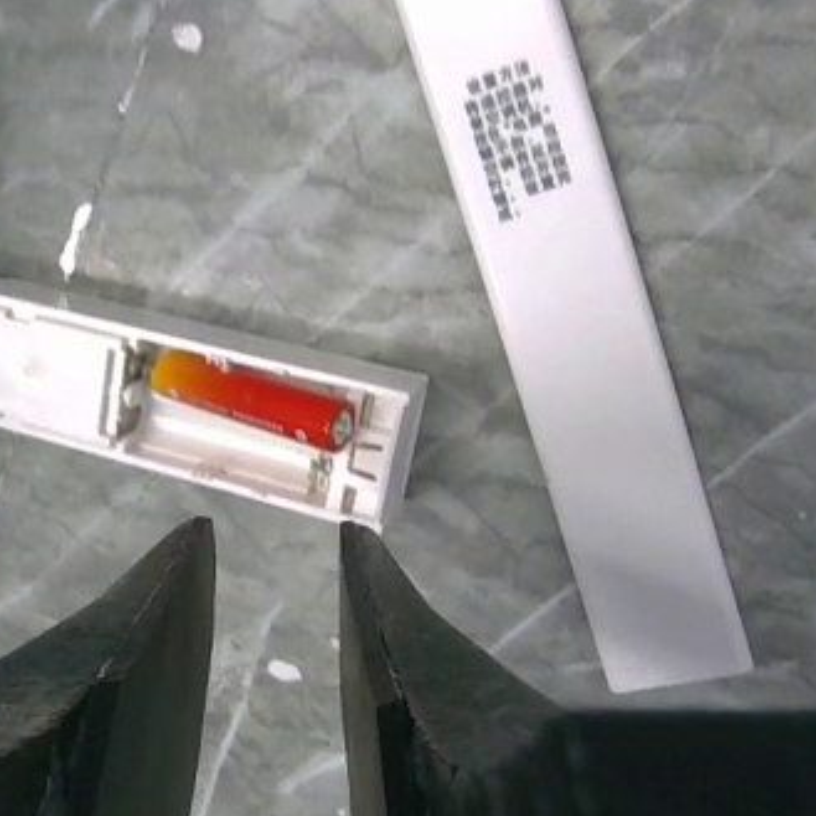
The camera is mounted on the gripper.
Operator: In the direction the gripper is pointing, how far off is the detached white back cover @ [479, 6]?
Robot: 9.3 cm
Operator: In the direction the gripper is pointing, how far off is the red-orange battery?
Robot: 4.3 cm
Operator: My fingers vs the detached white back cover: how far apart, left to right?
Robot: right by 3.6 cm
